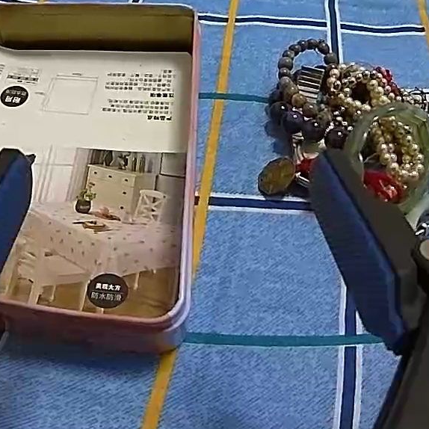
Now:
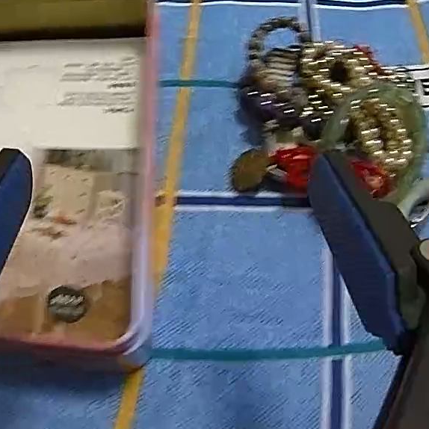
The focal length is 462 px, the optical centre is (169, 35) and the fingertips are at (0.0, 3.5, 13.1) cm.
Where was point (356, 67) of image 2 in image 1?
[377, 88]
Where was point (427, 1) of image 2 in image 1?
out of view
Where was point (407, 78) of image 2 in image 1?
[422, 99]
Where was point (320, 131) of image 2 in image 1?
[342, 144]
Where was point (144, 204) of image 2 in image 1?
[184, 203]
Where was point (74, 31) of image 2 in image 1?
[117, 43]
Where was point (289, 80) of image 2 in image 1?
[316, 97]
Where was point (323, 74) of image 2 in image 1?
[345, 93]
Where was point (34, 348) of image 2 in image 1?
[74, 330]
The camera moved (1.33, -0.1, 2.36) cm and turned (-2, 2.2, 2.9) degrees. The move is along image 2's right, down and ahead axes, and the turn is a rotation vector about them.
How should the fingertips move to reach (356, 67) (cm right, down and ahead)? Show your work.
In image 1: (377, 88)
Lens distortion: too large to triangulate
Estimated depth ≈ 23.8 cm
Right of the camera ≈ 10.3 cm
Down from the camera ≈ 1.8 cm
Offset = (right, down, depth) − fingertips = (10.3, 1.8, 23.8) − (0.0, 3.5, 13.1) = (10.3, -1.7, 10.7) cm
If I closed now, would that point be between the fingertips? no
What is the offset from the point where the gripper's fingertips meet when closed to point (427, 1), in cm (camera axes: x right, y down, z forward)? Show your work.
In image 1: out of view, so can't triangulate
Estimated depth ≈ 29.5 cm
Right of the camera ≈ 18.6 cm
Down from the camera ≈ -2.5 cm
Offset = (right, down, depth) − fingertips = (18.6, -2.5, 29.5) − (0.0, 3.5, 13.1) = (18.6, -6.0, 16.4) cm
If I closed now, would that point be between the fingertips? no
